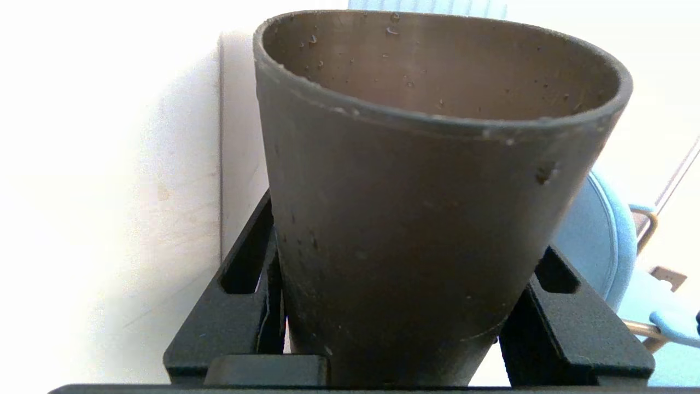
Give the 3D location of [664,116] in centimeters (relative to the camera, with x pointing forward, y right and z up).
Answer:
(98.6, 87.6, 24.3)

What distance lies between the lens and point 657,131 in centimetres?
100.4

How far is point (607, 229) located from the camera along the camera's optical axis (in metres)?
0.52

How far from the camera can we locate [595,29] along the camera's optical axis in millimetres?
904

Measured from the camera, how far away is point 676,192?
41.91 inches

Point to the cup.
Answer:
(432, 208)

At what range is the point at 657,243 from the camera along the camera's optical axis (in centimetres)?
113.5

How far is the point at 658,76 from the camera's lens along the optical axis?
94.3cm

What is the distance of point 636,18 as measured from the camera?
0.89 m

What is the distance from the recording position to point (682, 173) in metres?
1.04

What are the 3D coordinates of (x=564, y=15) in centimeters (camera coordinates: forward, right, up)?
(89.4, 54.1, 47.8)
